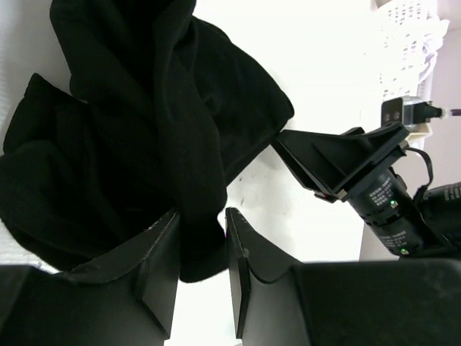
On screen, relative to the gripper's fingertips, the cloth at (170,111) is higher.
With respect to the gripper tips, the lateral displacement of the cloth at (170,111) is 0.020 meters to the left.
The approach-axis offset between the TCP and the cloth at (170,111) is 0.058 meters.
